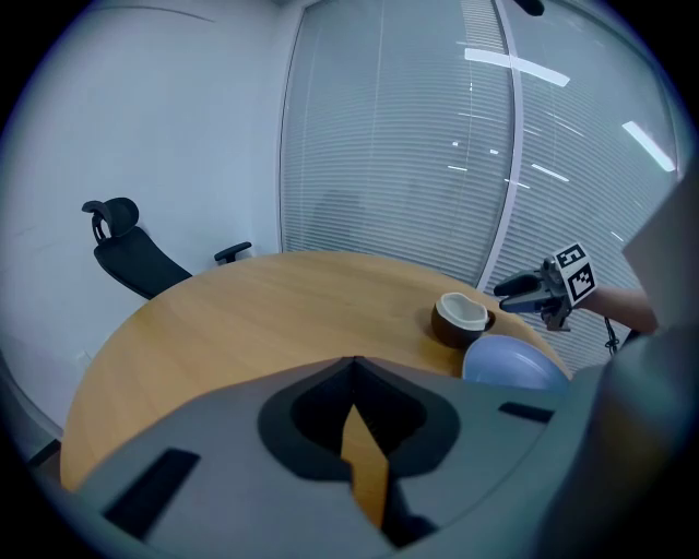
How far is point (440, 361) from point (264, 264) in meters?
0.525

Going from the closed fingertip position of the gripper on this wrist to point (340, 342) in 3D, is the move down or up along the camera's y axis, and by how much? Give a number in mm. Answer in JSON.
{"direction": "down", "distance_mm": 47}

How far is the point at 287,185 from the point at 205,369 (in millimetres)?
932

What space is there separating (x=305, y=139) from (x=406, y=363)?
0.989 meters

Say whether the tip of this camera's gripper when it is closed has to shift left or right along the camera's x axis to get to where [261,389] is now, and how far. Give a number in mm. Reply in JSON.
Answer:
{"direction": "left", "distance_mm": 49}

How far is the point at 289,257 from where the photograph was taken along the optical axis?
0.565m

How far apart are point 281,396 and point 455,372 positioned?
10.24 inches

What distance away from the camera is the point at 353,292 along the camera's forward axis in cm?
39.6

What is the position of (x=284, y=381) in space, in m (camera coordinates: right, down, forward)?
(-0.032, 0.051, 0.071)

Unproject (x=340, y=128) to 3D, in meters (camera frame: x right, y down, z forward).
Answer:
(-0.040, -0.669, 0.572)

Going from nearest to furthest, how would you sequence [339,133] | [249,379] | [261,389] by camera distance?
1. [261,389]
2. [249,379]
3. [339,133]

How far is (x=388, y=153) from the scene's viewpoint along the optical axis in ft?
1.776

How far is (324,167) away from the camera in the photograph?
68.2 cm

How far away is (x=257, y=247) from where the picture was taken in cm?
107.2

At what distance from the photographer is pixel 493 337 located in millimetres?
227

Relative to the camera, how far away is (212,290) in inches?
13.06

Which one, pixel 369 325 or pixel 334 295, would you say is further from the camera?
pixel 334 295

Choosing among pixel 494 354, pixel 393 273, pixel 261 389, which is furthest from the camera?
pixel 393 273

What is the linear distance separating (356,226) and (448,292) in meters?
0.476

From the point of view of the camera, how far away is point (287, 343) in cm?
24.0

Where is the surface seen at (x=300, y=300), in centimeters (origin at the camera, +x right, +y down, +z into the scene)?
(-10.4, 4.5, 34.4)

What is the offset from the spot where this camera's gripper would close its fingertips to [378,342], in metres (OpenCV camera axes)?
(0.040, 0.050, 0.151)

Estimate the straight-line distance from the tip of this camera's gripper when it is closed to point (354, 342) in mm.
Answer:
155

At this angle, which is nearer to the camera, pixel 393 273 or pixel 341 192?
pixel 393 273

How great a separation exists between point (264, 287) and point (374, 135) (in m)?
0.690

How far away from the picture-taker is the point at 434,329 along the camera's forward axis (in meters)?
0.273

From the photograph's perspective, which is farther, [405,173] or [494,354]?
[405,173]
